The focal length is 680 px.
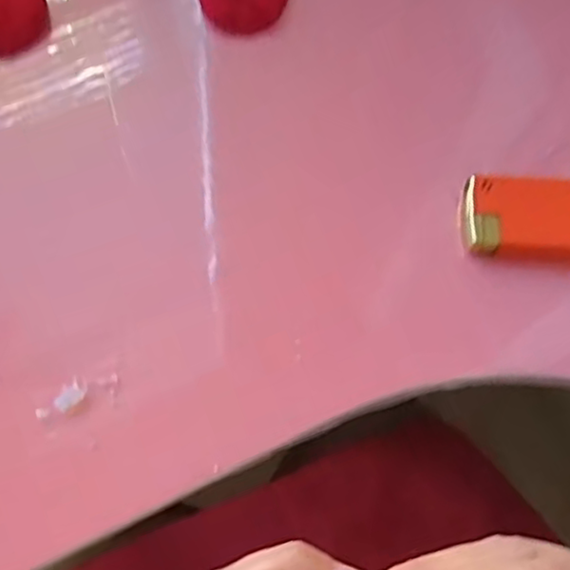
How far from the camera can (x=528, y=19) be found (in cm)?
77.6

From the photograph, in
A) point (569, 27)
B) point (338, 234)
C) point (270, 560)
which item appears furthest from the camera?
point (338, 234)

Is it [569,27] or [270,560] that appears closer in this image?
[270,560]

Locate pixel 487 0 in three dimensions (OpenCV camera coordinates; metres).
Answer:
(0.214, -0.302, 0.786)

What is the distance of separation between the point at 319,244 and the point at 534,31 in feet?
1.22

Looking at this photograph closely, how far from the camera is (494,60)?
0.81m

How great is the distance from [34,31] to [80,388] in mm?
210

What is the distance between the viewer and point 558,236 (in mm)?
334

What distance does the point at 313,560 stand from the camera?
0.20 m

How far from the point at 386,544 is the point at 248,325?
0.58 metres

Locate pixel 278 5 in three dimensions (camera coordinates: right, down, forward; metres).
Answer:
(-0.005, -0.149, 0.380)

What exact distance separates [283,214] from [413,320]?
24.2cm

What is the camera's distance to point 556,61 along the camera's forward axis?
0.78m

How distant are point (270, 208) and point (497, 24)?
1.175 feet

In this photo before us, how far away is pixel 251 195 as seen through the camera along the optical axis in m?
0.97

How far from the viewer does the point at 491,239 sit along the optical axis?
13.02 inches

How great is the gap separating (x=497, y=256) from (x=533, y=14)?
21.06 inches

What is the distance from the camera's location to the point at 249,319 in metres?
1.03

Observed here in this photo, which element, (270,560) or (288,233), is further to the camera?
(288,233)

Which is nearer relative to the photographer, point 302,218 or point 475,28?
point 475,28

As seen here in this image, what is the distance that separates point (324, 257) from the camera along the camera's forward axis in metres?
1.00

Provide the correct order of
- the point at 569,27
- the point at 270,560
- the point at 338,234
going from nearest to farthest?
the point at 270,560 → the point at 569,27 → the point at 338,234

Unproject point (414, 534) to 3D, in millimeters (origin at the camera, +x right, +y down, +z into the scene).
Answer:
(92, 178, 480)
